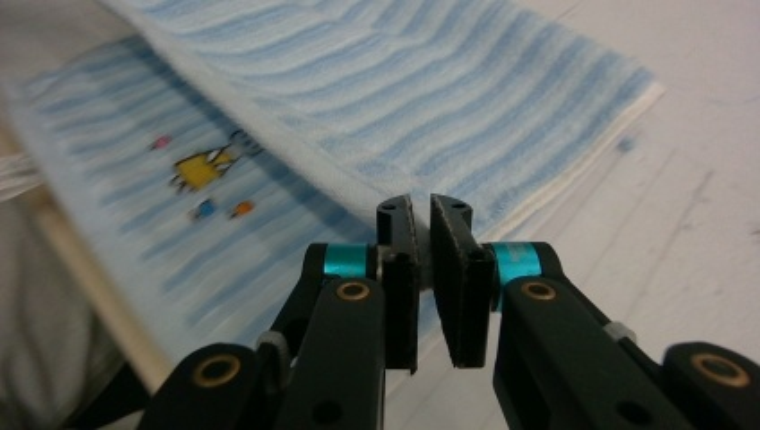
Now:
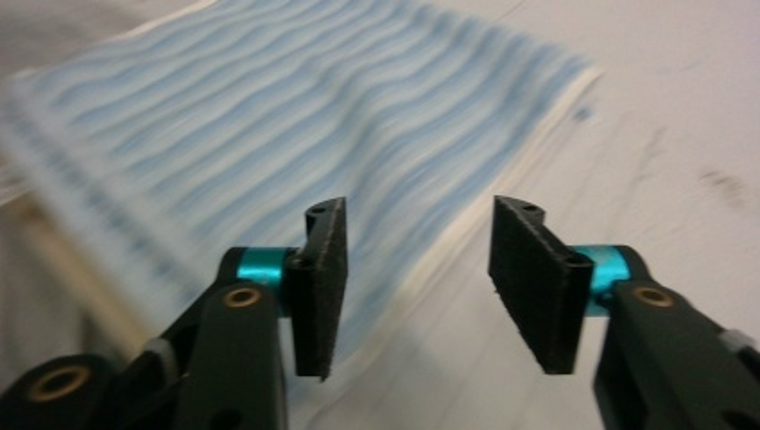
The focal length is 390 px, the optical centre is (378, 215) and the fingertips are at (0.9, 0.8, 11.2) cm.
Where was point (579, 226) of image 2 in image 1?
[609, 279]
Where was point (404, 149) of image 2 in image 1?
[450, 162]
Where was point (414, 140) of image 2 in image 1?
[460, 153]
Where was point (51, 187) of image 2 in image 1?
[62, 183]
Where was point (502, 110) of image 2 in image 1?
[555, 121]
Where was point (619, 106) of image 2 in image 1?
[665, 141]
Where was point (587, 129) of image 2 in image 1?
[630, 164]
